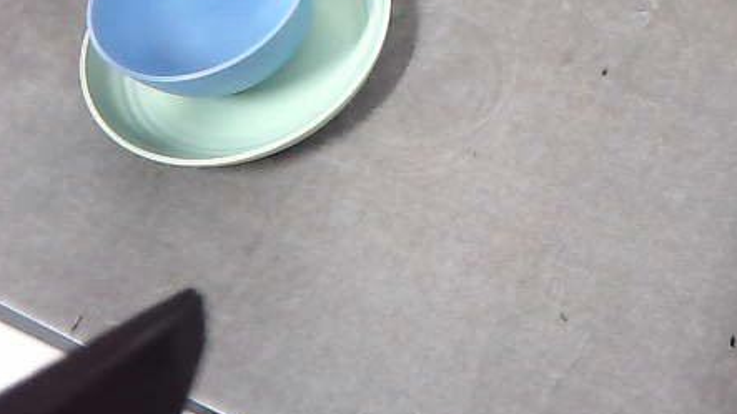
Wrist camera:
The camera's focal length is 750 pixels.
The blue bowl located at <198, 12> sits 495mm from the camera.
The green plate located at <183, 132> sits 393mm from the gripper's fingertips.
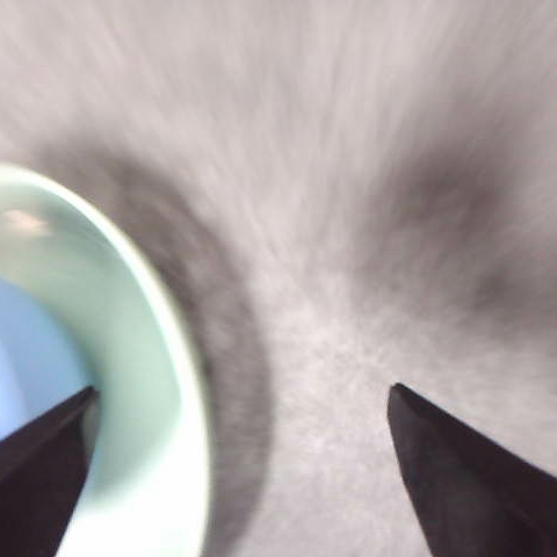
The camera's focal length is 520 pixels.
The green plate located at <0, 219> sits 236mm from the camera.
